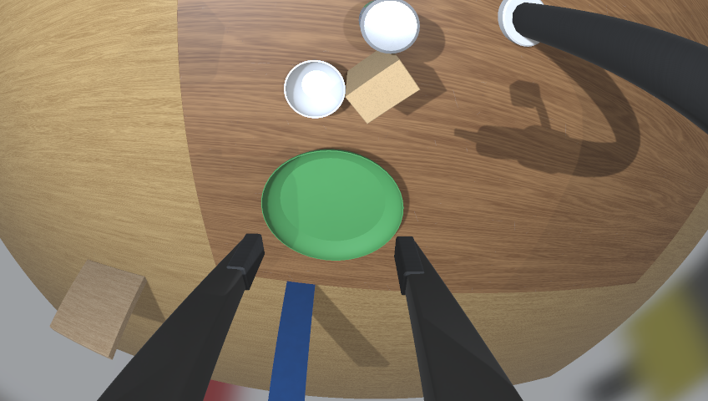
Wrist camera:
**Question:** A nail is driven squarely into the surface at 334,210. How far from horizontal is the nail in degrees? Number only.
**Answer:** 90

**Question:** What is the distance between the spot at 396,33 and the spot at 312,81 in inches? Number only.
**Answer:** 7

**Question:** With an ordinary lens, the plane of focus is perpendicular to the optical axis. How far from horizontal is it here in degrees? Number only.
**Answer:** 38

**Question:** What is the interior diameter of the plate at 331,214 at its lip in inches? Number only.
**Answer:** 11

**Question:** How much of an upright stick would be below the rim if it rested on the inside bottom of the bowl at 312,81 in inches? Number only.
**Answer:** 1

